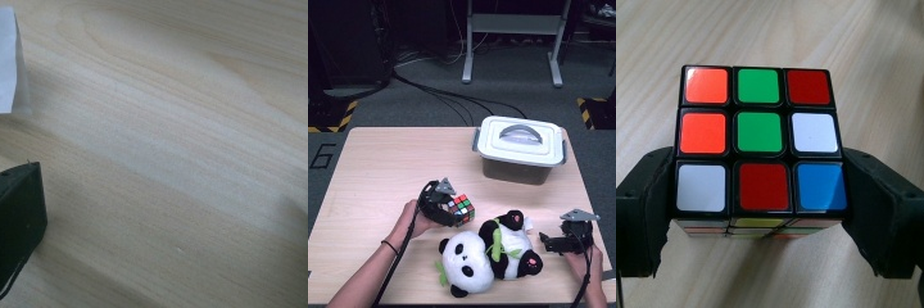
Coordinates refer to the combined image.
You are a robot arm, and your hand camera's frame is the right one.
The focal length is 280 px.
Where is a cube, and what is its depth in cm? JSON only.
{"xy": [759, 144], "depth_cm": 9.0}
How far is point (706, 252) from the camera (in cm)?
13.3
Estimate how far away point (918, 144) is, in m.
0.16
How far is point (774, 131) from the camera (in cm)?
9.2
